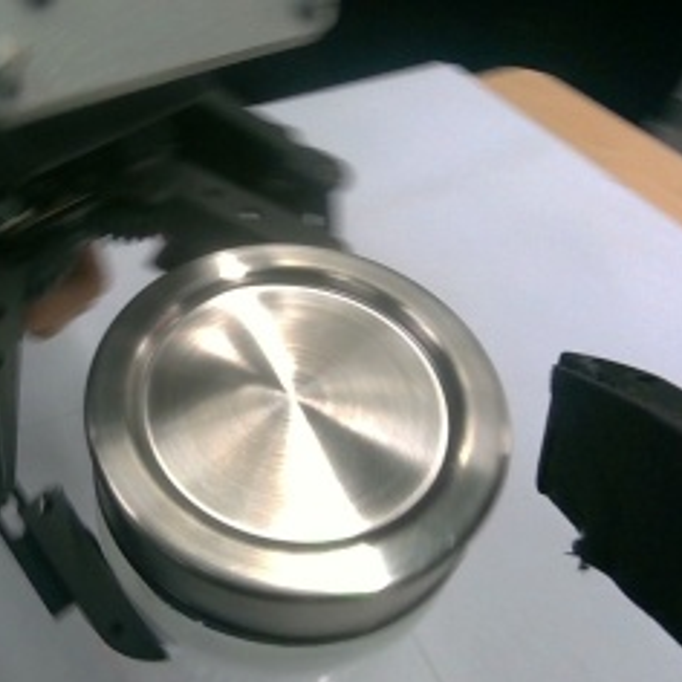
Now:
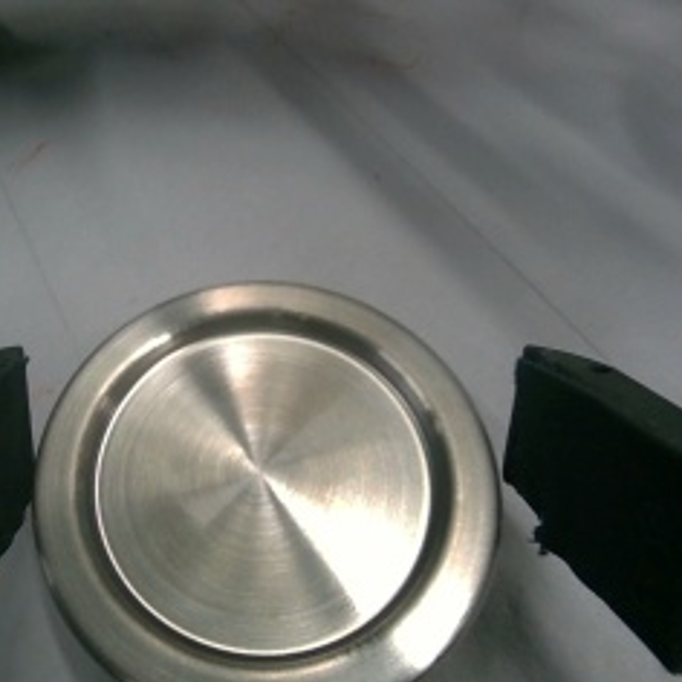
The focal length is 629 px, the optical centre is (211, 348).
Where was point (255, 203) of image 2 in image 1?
hidden
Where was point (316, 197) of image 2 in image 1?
hidden
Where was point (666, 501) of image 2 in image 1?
on the gripper
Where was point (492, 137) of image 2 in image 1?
hidden
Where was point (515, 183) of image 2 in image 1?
hidden
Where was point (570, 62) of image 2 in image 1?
hidden
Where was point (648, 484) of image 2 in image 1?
on the gripper
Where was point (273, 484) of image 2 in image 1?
moved
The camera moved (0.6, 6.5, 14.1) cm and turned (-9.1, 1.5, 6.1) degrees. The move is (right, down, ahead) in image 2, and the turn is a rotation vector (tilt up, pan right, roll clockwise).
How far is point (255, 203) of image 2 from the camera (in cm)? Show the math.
Same point in image 1: hidden, so can't triangulate
Estimated depth ≈ 15.2 cm
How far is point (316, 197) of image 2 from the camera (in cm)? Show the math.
Same point in image 1: hidden, so can't triangulate
Estimated depth ≈ 15.1 cm
